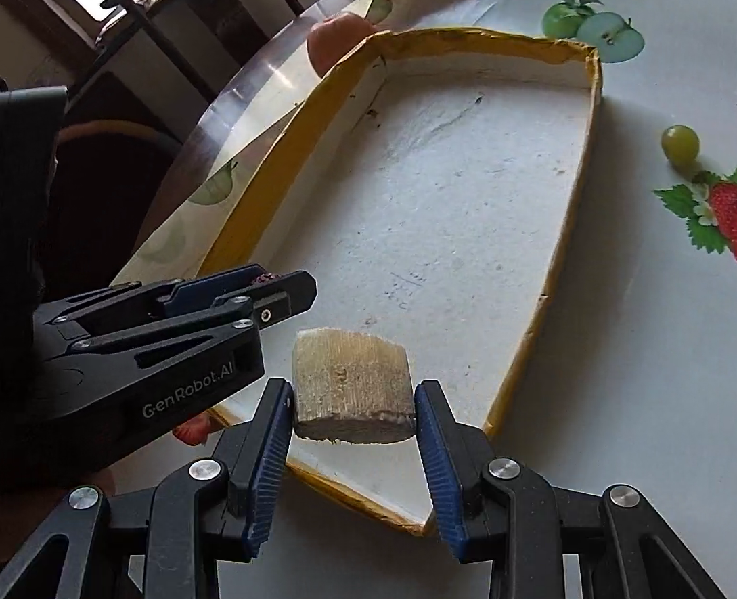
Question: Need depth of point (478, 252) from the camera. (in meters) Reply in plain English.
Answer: The depth of point (478, 252) is 0.220 m.

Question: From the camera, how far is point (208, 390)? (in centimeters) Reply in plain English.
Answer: Along the camera's viewing axis, point (208, 390) is 11.3 cm out.

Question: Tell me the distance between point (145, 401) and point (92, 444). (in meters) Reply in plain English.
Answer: The straight-line distance between point (145, 401) and point (92, 444) is 0.019 m.

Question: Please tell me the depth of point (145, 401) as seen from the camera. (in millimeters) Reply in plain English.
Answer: Along the camera's viewing axis, point (145, 401) is 95 mm out.

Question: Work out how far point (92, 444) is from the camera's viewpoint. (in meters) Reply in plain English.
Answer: Point (92, 444) has a depth from the camera of 0.083 m.

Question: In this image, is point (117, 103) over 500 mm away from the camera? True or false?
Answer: True.

